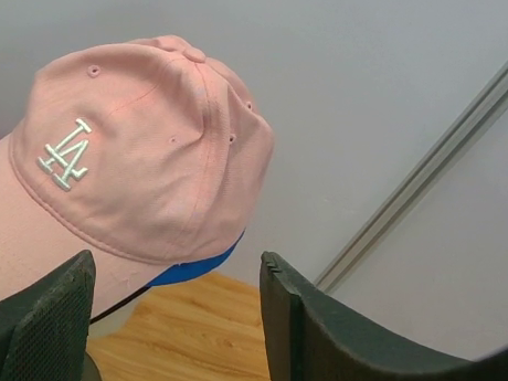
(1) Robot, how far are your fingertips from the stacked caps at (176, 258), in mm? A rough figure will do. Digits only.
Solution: 171
